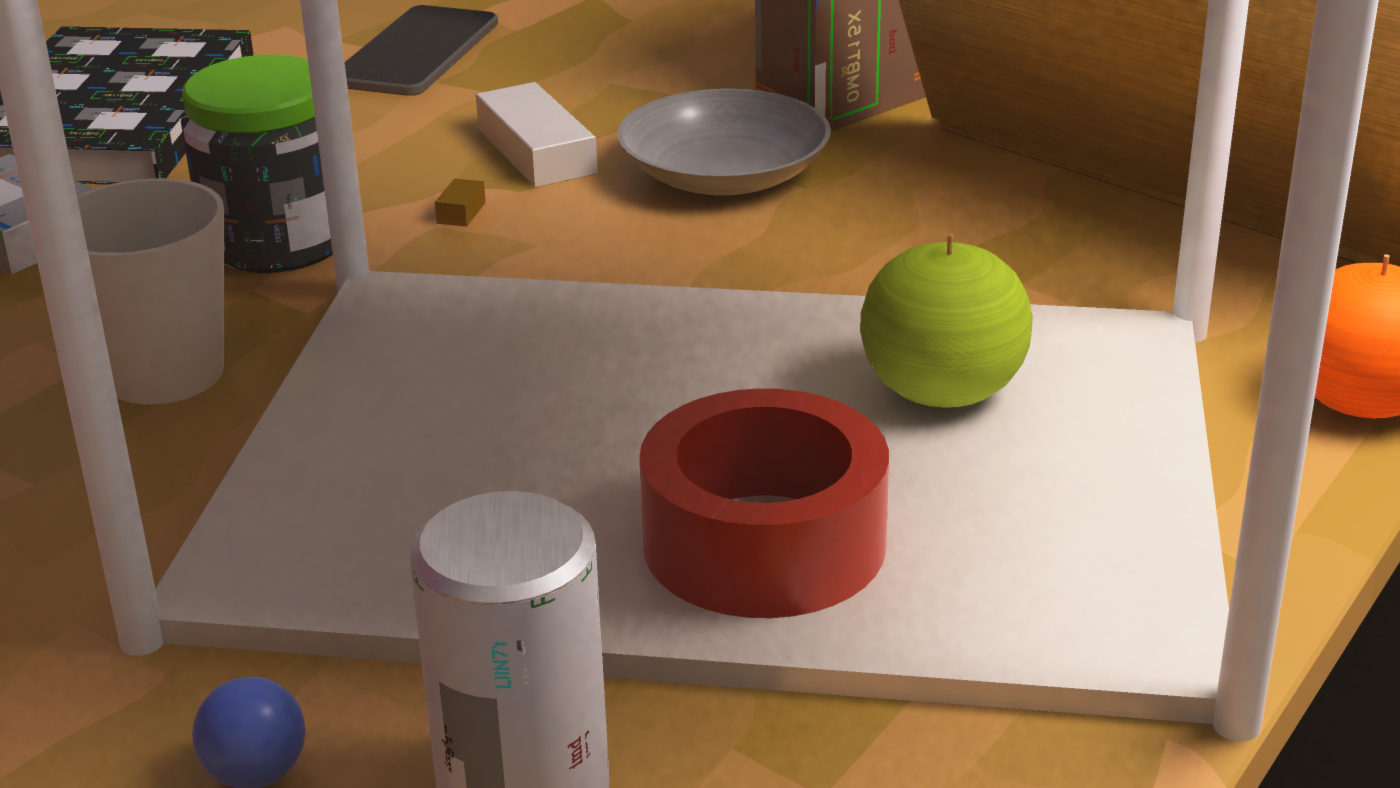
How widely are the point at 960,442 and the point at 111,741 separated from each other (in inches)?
16.08

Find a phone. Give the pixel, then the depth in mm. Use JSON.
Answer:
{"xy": [417, 49], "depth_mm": 1422}

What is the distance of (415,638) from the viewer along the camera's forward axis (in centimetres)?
84.6

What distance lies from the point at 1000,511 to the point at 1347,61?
12.52 inches

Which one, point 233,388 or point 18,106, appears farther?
point 233,388

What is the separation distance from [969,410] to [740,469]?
135 millimetres

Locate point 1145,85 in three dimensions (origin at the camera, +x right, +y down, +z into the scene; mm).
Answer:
(251, -174, 1143)

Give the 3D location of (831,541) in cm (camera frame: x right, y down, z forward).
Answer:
(5.5, 6.1, 84.1)

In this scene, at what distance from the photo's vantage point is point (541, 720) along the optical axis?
2.372 feet

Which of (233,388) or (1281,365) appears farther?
(233,388)

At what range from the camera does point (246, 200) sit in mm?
1126

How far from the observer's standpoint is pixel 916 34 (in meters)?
1.248

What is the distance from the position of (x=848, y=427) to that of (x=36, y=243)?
347 mm

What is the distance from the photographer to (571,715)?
2.396ft

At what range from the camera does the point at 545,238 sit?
1.186m

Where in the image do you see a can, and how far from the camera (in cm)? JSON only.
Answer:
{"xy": [511, 644], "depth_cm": 70.2}

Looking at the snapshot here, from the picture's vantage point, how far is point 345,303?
1.096 meters

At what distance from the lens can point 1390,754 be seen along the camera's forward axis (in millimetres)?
1701
